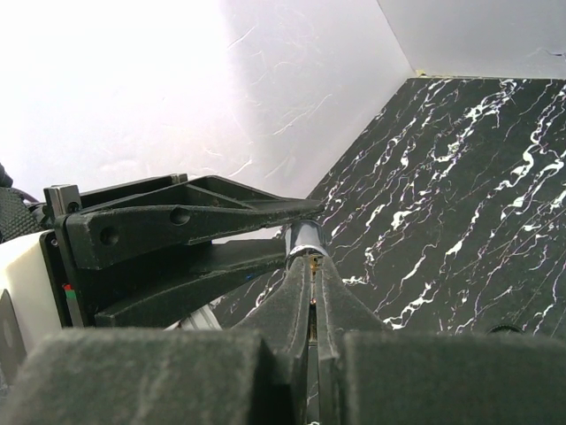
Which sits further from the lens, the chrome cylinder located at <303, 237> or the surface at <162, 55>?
the surface at <162, 55>
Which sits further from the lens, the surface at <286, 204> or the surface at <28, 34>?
the surface at <28, 34>
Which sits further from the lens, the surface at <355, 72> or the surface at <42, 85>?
the surface at <355, 72>
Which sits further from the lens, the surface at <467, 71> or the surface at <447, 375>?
the surface at <467, 71>
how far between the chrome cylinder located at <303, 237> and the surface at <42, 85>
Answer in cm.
62.3 cm
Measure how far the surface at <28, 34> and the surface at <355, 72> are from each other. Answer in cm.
60.1 cm
